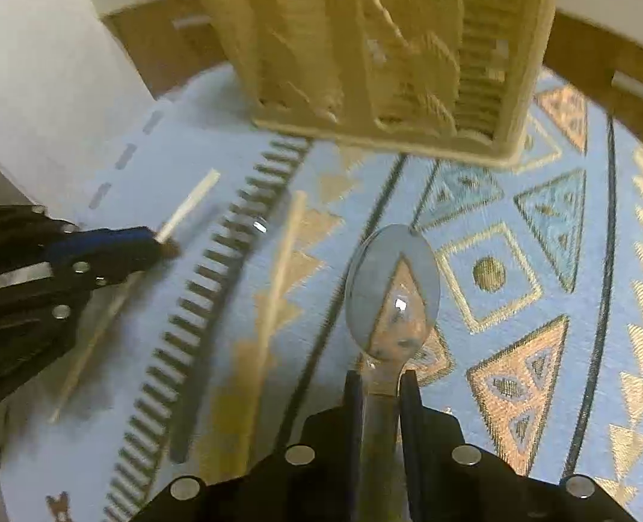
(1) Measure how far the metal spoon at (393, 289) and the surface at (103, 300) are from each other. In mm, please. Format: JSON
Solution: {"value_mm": 197}
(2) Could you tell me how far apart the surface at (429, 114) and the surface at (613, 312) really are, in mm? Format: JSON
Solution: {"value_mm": 145}
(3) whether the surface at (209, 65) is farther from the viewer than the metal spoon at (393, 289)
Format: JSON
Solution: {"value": true}
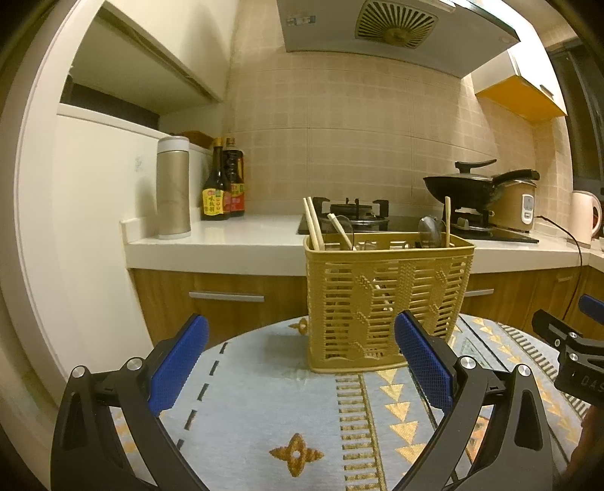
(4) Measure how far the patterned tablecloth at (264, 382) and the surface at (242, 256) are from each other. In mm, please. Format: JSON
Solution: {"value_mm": 200}
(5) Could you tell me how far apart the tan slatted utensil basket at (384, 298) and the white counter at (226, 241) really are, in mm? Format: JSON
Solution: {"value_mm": 275}
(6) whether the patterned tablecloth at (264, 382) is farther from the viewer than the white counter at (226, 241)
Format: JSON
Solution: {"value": false}
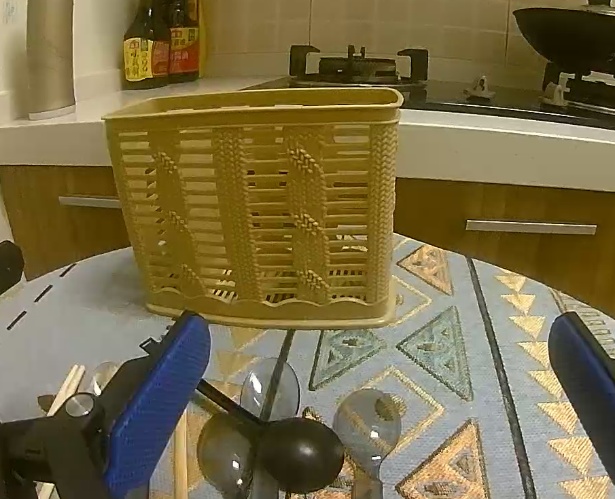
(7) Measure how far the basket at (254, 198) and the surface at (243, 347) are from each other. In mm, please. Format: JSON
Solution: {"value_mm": 98}
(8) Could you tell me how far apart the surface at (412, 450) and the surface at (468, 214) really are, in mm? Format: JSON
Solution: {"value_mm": 260}
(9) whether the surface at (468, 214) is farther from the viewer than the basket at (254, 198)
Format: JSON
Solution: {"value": true}
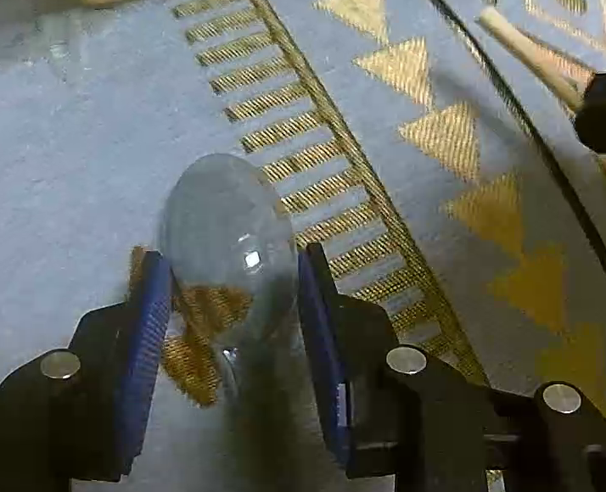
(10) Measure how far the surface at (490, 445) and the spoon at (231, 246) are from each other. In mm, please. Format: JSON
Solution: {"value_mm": 84}
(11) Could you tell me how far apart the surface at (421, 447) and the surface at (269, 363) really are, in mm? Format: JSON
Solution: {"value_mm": 70}
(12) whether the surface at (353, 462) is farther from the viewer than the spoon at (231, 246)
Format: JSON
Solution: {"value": false}
